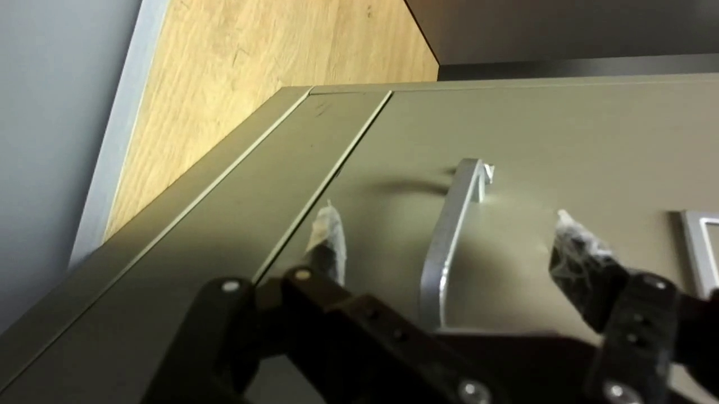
Q: How far is the handle at (453, 235) from me, looking through this camera?
A: roughly 16.5 cm
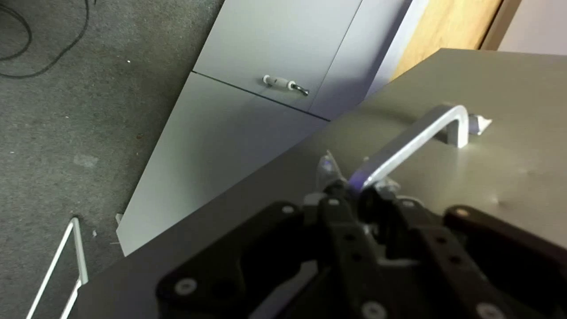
Q: How far is the handle bar at (412, 141) from me, looking through this camera?
A: roughly 16.0 cm
